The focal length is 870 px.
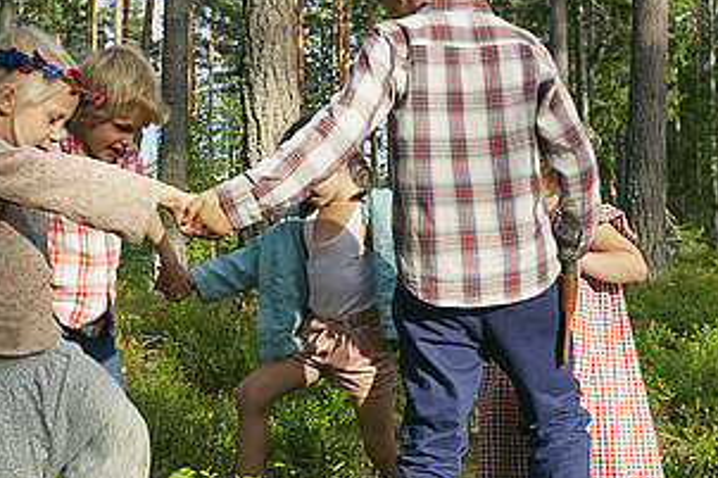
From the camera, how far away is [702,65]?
37.1 meters

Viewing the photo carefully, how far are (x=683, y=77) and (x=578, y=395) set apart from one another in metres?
29.3

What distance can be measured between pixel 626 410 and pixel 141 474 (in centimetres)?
181

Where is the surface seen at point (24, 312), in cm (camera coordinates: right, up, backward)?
(-95, -21, -239)

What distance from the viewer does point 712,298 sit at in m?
9.33

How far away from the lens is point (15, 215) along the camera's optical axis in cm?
247

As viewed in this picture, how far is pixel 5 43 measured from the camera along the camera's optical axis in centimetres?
248

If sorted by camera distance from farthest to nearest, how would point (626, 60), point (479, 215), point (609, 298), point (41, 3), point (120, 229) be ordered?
point (41, 3)
point (626, 60)
point (609, 298)
point (479, 215)
point (120, 229)

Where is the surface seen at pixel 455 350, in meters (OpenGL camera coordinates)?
(0.30, -0.35, -2.76)

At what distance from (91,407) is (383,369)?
1.45 metres

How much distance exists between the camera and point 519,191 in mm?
2785

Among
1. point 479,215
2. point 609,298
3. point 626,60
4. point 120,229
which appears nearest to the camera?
point 120,229

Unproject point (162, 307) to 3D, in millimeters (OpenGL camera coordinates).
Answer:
(-1828, -641, -7941)

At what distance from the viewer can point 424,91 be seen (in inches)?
108

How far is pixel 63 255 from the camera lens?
307 cm

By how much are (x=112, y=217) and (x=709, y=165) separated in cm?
3691

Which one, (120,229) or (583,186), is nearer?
(120,229)

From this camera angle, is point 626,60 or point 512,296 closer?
point 512,296

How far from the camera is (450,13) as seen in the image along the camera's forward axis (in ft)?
9.18

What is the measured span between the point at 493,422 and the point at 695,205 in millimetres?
32252

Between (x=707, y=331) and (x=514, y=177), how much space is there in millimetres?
4593

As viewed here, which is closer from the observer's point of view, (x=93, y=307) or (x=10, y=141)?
(x=10, y=141)

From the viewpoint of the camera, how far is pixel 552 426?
2890 mm
